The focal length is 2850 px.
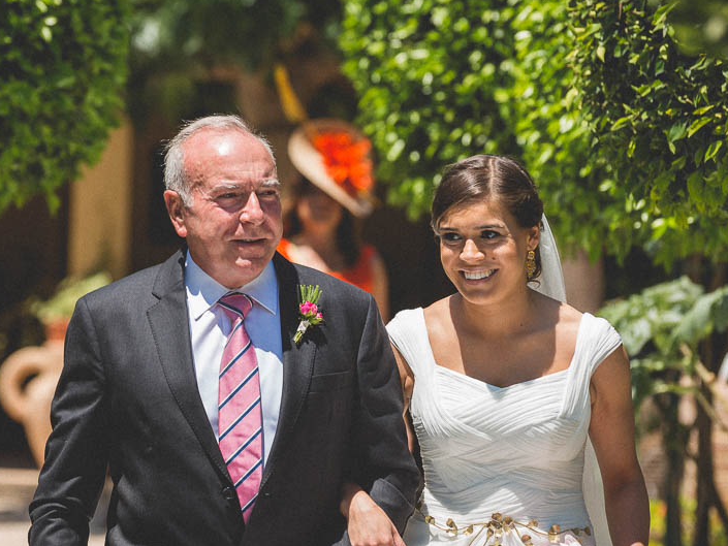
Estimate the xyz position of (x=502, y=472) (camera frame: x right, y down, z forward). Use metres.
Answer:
(0.35, 0.51, 7.28)

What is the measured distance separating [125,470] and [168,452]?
19 centimetres

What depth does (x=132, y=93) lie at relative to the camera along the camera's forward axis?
81.7ft

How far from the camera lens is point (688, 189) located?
744 cm

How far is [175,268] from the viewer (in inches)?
267

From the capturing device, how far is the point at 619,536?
23.1ft

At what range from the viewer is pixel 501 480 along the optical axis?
7.27m

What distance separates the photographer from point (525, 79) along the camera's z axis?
10139 mm

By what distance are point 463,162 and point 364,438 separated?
1.06 meters

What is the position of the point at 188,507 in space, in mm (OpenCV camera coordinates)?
(-389, 519, 6298)

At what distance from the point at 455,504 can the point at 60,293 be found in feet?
66.2

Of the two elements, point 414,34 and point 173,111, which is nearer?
point 414,34

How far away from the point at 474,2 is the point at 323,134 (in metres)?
4.90

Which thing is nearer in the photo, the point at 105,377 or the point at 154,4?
the point at 105,377

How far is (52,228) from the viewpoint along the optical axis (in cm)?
3283

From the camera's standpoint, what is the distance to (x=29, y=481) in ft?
86.1

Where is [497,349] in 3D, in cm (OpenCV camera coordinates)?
(35, 20, 740)

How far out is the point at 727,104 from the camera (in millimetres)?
7105

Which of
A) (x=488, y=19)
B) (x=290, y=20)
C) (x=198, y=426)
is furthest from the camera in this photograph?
(x=290, y=20)

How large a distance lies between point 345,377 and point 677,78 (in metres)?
1.35

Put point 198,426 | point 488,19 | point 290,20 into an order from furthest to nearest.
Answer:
point 290,20
point 488,19
point 198,426

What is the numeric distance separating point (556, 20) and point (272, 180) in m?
3.51

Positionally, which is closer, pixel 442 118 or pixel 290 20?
pixel 442 118
